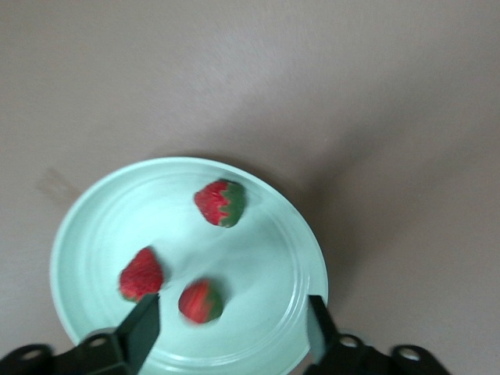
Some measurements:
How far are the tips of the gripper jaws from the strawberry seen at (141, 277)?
8.4 centimetres

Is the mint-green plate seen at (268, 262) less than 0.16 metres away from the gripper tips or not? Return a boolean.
True

